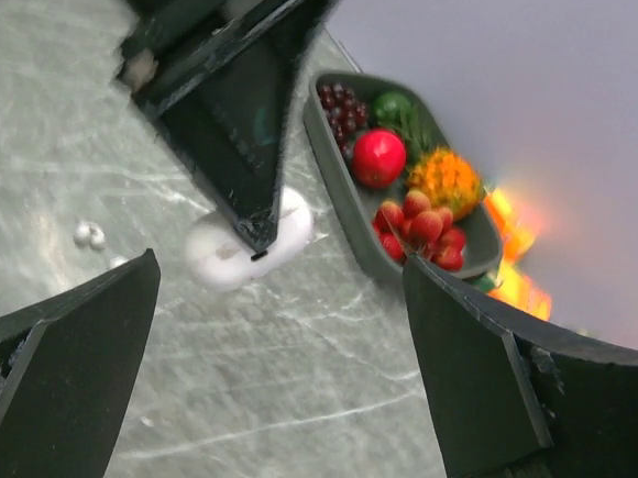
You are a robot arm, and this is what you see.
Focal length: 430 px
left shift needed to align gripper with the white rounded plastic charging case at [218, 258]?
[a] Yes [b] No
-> a
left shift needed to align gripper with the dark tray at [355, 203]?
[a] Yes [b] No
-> b
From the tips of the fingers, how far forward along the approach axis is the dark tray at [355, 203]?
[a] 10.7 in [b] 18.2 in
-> a
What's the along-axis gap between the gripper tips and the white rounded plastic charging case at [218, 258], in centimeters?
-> 3.0 cm.
